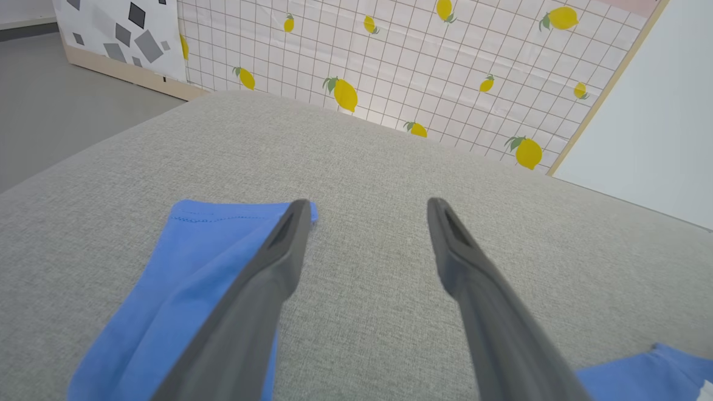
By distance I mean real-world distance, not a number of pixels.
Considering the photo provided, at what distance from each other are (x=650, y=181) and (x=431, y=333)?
128.0 centimetres

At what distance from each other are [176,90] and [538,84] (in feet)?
3.81

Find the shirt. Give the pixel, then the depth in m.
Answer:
(169, 295), 0.165 m

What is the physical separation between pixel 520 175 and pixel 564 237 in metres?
0.12

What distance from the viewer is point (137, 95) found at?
101.7cm

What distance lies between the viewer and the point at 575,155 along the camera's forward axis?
3.221 ft

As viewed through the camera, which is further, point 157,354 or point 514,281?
point 514,281

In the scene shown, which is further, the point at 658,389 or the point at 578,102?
the point at 578,102

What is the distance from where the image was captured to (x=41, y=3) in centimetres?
118.2

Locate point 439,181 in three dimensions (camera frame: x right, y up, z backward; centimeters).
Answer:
(9.0, 2.1, -32.1)

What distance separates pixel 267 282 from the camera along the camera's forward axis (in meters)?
0.08

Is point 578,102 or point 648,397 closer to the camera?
point 648,397

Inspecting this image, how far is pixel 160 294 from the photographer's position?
169 mm

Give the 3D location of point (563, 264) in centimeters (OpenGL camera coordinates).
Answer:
(18.1, -5.6, -25.8)

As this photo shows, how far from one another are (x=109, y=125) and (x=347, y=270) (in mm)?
1014

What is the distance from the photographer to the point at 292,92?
3.056 feet

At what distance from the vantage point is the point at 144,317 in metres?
0.16

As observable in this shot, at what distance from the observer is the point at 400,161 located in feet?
1.12
